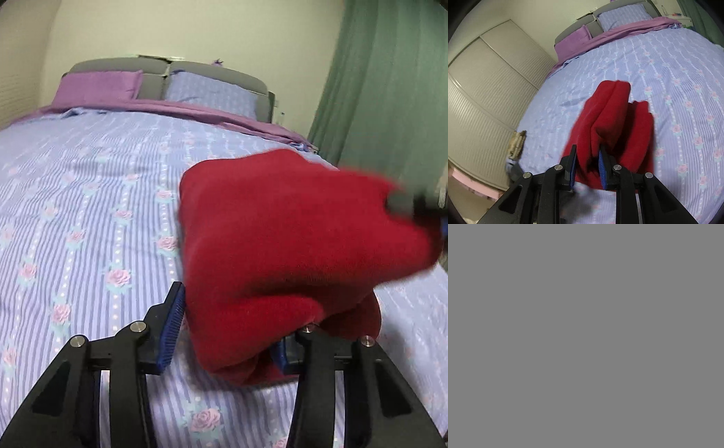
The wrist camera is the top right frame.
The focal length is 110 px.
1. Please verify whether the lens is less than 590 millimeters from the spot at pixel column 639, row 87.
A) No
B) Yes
B) Yes
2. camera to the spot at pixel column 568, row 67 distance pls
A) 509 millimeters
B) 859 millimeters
B) 859 millimeters
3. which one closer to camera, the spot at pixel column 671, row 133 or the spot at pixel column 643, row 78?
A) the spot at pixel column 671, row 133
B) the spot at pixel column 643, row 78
A) the spot at pixel column 671, row 133
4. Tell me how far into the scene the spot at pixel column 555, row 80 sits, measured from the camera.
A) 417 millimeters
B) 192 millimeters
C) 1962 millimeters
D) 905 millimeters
D) 905 millimeters
